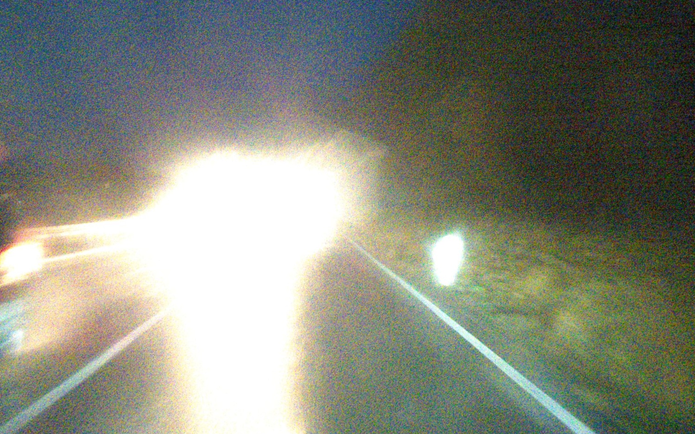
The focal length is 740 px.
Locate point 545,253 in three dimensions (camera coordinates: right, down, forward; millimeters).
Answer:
(4028, 712, 15222)

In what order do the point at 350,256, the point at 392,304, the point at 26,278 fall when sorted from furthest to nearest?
1. the point at 350,256
2. the point at 392,304
3. the point at 26,278

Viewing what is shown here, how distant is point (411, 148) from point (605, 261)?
29373mm

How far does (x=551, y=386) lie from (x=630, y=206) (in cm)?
805

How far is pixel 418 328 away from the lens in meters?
8.96

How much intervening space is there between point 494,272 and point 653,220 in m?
3.34

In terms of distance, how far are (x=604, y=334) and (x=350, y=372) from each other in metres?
3.92

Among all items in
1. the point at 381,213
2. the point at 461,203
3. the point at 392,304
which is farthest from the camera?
the point at 381,213

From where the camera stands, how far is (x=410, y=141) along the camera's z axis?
42293 millimetres

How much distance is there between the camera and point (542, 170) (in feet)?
91.5

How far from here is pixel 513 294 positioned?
1267cm

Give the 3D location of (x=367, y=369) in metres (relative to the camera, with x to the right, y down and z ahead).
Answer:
(0.18, 1.33, 6.83)

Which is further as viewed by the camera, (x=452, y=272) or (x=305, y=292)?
(x=452, y=272)

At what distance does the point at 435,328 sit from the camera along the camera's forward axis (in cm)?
891

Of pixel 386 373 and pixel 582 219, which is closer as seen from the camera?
pixel 386 373

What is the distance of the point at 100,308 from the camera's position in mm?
10090

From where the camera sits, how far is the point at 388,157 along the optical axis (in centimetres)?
4908

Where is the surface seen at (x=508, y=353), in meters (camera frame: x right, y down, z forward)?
(1.61, 1.30, 7.49)

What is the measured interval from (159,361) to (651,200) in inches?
367

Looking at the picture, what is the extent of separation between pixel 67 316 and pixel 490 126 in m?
21.1

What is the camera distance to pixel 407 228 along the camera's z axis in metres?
34.4

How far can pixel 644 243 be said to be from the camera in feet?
39.5

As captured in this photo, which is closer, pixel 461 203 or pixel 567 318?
pixel 567 318
